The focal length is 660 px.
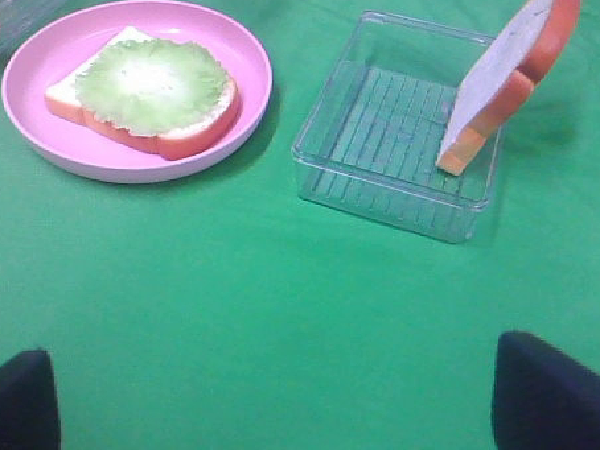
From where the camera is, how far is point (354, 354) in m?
0.399

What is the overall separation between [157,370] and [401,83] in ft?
1.076

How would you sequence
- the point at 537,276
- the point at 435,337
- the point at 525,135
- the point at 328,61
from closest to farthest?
the point at 435,337 → the point at 537,276 → the point at 525,135 → the point at 328,61

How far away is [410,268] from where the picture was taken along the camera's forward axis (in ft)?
1.459

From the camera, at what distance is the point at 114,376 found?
379 millimetres

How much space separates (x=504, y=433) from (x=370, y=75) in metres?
0.488

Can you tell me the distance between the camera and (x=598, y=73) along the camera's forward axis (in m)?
0.601

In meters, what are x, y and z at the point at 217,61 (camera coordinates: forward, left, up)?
(0.530, 0.067, 0.133)

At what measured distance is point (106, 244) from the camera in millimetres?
439

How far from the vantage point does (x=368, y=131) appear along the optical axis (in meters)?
0.530

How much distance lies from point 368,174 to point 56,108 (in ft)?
0.811

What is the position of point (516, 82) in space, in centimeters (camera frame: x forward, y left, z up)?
(43.4, -13.8, 9.2)

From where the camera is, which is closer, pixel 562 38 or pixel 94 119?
pixel 562 38

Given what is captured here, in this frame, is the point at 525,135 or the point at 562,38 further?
the point at 525,135

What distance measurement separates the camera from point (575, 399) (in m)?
0.096

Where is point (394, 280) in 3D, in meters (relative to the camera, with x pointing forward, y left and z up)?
(0.437, -0.062, -0.036)

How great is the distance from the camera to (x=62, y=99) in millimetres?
496

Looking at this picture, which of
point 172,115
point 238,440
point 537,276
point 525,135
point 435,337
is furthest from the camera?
point 525,135

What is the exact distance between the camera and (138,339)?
395 mm

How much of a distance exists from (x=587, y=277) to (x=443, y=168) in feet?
0.405

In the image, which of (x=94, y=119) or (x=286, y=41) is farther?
(x=286, y=41)

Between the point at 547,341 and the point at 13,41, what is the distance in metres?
0.491

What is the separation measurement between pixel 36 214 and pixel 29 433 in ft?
1.233
